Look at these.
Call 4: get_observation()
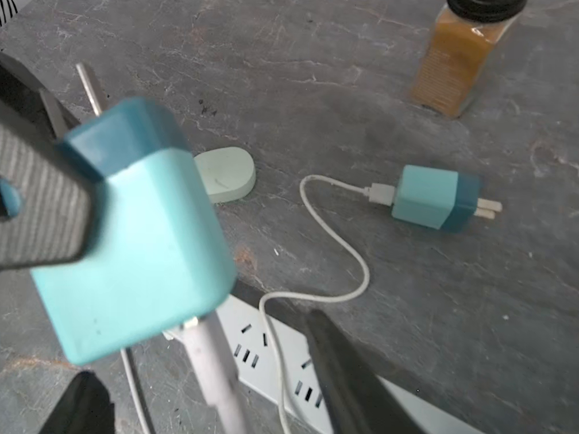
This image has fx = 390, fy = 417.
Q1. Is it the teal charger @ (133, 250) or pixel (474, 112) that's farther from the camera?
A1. pixel (474, 112)

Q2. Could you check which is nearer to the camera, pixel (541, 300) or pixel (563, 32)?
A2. pixel (541, 300)

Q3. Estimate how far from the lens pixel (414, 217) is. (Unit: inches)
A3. approx. 12.5 inches

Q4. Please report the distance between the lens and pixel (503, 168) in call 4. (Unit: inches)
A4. approx. 14.0 inches

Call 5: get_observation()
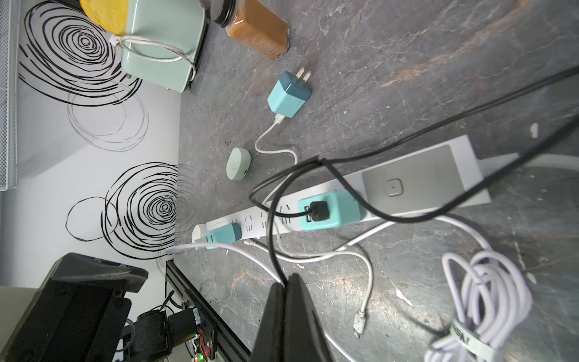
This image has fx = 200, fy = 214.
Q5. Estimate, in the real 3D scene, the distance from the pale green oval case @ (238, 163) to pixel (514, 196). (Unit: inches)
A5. approx. 12.9 inches

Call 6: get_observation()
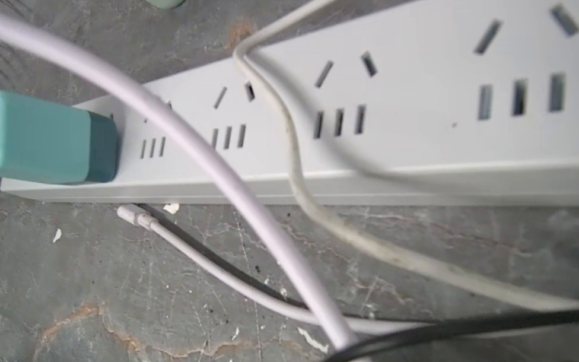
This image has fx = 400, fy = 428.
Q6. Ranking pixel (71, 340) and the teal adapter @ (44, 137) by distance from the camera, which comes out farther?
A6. pixel (71, 340)

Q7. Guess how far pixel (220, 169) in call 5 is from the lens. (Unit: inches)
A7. approx. 17.0 inches

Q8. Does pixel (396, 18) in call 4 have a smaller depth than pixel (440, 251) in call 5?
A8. no

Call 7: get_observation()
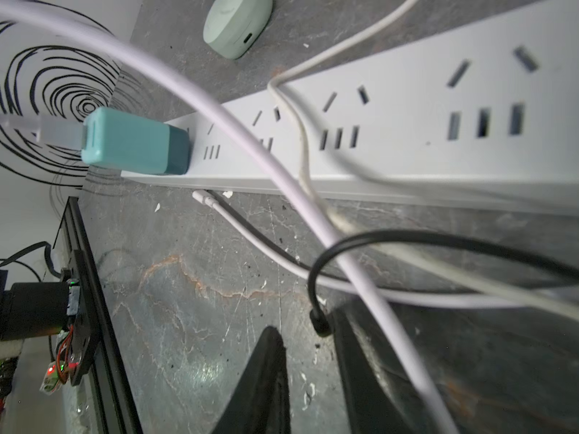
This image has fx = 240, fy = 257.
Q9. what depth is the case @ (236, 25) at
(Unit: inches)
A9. approx. 7.1 inches

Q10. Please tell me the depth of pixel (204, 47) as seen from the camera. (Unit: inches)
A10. approx. 10.6 inches

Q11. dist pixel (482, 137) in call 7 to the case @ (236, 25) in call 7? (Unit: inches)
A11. approx. 7.3 inches

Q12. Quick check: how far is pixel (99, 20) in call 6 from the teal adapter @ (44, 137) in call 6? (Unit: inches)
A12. approx. 7.7 inches

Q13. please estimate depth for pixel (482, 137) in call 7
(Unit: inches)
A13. approx. 2.5 inches

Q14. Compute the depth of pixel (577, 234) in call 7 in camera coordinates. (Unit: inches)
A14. approx. 2.6 inches

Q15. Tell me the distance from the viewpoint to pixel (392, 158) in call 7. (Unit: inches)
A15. approx. 3.0 inches

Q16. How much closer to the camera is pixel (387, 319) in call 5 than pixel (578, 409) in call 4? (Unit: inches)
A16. 4.0 inches

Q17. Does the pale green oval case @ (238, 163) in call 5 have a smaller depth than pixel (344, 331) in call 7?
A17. no

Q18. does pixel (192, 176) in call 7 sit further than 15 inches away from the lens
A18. no

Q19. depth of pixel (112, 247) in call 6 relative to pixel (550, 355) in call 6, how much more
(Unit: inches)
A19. approx. 5.2 inches

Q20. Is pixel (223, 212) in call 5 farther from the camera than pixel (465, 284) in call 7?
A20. yes

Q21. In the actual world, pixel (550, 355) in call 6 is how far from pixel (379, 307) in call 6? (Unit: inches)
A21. approx. 1.9 inches

